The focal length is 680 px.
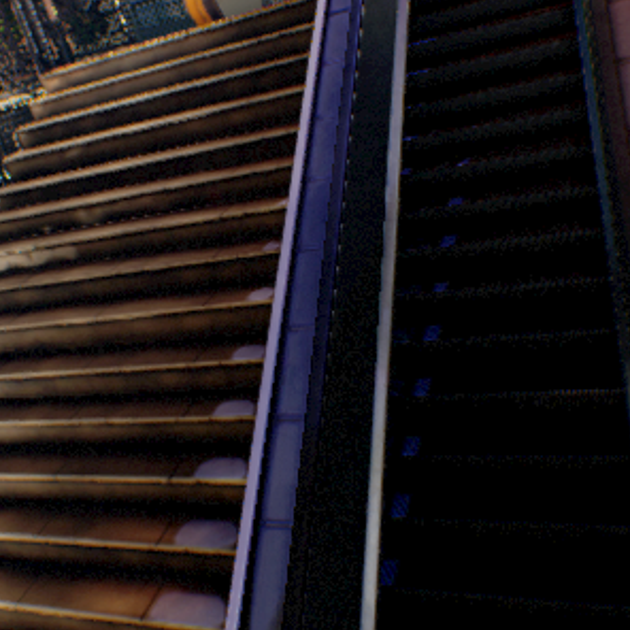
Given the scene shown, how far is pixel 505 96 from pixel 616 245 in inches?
76.5

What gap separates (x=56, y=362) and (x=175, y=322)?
1.15m

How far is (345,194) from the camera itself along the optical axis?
4395 mm

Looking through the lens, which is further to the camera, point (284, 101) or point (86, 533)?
point (284, 101)

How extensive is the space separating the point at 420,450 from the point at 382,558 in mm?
747

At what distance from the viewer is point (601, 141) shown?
4.84 meters

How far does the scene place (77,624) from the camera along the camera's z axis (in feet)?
14.9

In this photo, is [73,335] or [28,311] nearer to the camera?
[73,335]

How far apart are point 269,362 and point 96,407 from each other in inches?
78.1

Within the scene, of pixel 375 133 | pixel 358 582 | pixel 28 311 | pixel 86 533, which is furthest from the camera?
pixel 28 311

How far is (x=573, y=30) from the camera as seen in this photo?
5792 millimetres

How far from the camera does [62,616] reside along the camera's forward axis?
14.9 feet

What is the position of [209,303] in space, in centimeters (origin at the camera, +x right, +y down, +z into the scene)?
(-82, -10, 519)

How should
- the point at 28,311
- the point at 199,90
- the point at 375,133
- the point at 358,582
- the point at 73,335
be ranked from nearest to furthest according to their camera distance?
1. the point at 358,582
2. the point at 375,133
3. the point at 73,335
4. the point at 28,311
5. the point at 199,90

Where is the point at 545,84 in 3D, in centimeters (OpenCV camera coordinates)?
(189, -192, 561)

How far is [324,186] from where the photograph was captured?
4505 mm

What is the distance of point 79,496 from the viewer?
5.08 metres

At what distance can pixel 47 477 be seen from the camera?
506cm

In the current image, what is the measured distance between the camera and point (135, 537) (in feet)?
14.9

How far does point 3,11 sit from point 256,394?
632cm

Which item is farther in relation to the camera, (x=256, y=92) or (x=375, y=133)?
(x=256, y=92)

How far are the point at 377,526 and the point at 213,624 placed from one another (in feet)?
3.66

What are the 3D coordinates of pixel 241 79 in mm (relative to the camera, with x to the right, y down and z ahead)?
(-728, -2300, 6468)
